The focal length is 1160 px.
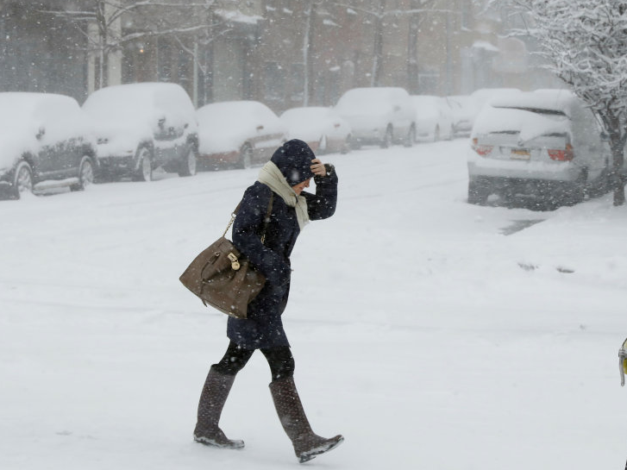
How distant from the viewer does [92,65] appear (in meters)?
35.3

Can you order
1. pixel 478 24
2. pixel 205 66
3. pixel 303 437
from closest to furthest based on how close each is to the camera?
pixel 303 437 < pixel 205 66 < pixel 478 24

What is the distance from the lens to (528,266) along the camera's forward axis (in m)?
12.3

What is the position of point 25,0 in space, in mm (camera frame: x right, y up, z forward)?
(-7902, 6437, 31909)

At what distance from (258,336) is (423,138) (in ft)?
110

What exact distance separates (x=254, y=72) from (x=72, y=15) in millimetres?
12437

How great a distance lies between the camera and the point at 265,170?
5515 millimetres

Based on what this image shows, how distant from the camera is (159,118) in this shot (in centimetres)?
2320

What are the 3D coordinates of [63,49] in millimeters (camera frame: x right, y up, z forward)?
(-7381, 5474, 34302)

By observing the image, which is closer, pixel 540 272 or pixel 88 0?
pixel 540 272

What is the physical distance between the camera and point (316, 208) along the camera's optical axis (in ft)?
19.2

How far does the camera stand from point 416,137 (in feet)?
125

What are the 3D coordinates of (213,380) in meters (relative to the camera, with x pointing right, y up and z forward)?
(-0.49, -0.72, 5.69)

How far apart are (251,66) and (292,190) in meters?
39.4

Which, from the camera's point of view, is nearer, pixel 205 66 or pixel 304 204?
pixel 304 204

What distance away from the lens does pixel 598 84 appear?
56.2ft

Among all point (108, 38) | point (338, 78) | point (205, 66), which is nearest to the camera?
point (108, 38)

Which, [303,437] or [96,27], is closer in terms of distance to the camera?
[303,437]

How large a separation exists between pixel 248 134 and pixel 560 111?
10.5m

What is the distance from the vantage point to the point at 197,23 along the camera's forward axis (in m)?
38.3

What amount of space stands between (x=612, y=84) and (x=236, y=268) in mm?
12604

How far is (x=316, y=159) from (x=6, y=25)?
92.1 feet

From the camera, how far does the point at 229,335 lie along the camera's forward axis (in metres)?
5.57
